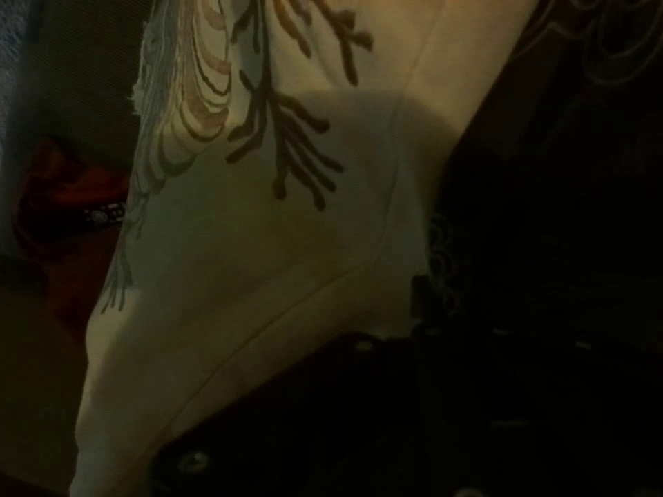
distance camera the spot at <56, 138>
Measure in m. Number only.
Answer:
0.88
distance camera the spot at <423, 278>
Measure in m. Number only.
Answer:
0.15
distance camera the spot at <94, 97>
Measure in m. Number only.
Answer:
0.84
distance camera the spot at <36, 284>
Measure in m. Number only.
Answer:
1.00
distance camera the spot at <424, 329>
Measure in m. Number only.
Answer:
0.13
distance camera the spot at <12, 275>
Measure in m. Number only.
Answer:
1.01
